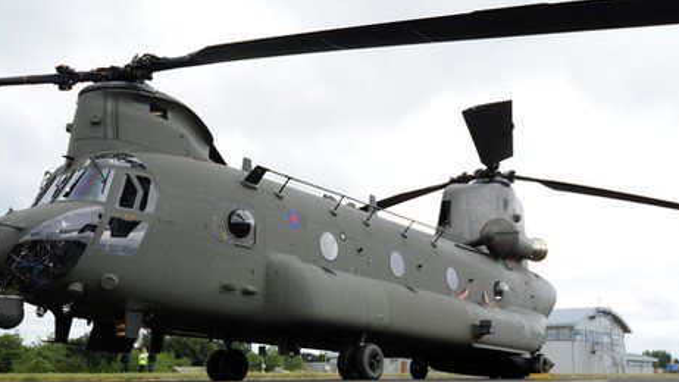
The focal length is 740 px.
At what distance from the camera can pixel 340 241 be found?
17789 millimetres

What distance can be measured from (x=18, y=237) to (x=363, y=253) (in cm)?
852

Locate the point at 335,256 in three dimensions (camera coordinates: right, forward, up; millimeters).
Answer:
(-91, 17523, -1549)

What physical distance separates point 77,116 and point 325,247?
20.5 ft

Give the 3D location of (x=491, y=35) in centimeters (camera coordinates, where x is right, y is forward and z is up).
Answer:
(192, 938, 196)

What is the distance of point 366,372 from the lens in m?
16.5

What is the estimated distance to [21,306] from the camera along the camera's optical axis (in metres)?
12.5

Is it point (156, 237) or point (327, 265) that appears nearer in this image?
point (156, 237)

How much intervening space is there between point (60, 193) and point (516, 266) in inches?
661

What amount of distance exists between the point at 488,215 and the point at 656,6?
56.8 ft

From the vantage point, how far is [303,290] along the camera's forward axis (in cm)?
1559

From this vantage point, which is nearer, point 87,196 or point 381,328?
point 87,196

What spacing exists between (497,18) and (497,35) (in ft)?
1.49

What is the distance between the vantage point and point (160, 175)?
1429 cm

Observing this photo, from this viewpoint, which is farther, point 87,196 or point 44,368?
point 44,368

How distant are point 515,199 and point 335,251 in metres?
10.2

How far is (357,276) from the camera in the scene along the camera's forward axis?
1769 cm

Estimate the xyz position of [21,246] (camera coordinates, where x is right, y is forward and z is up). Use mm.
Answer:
(-5443, 12462, -944)

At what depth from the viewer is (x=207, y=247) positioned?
14.6 meters

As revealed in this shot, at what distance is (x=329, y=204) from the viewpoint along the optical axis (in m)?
18.4

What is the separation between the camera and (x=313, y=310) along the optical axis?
15639 mm

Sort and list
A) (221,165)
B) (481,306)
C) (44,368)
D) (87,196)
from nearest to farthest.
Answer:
(87,196)
(221,165)
(481,306)
(44,368)

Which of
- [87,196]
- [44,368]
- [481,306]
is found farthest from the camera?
[44,368]
